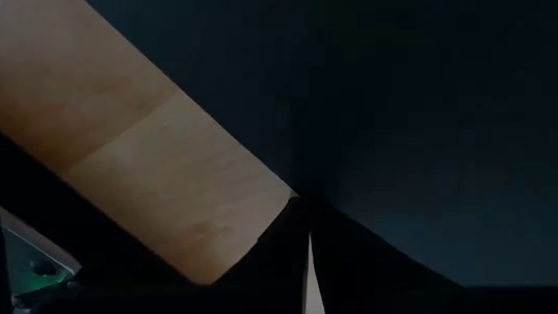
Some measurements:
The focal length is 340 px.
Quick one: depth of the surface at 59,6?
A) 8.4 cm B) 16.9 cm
A
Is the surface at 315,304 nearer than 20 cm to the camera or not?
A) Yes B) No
A
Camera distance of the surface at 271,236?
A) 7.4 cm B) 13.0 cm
A
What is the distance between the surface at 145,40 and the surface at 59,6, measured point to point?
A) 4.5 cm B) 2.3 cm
B
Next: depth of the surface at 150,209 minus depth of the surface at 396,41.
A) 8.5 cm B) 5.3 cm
B
